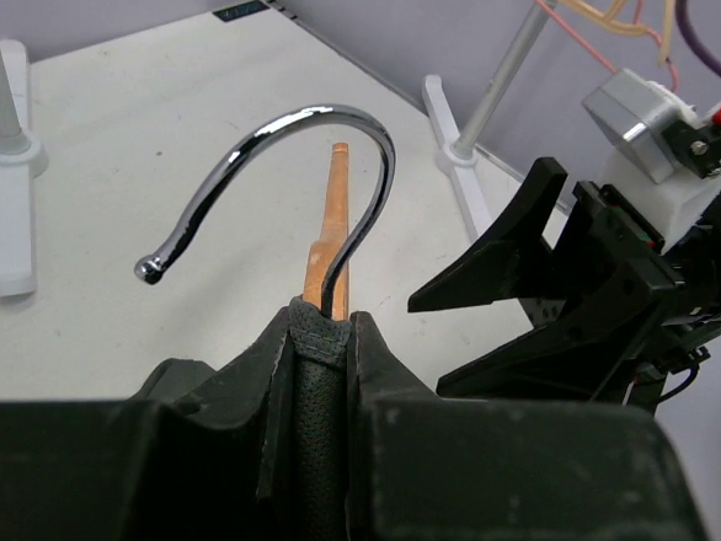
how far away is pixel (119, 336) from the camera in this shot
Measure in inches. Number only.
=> 17.5
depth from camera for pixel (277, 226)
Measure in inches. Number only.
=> 22.6
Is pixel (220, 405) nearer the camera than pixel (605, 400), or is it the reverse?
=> pixel (220, 405)
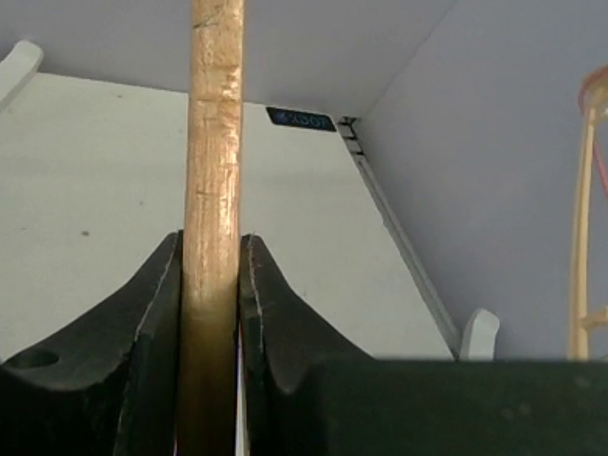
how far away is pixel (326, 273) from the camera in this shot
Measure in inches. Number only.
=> 27.1
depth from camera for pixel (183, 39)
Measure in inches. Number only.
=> 27.2
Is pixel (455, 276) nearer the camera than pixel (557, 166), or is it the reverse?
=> pixel (557, 166)
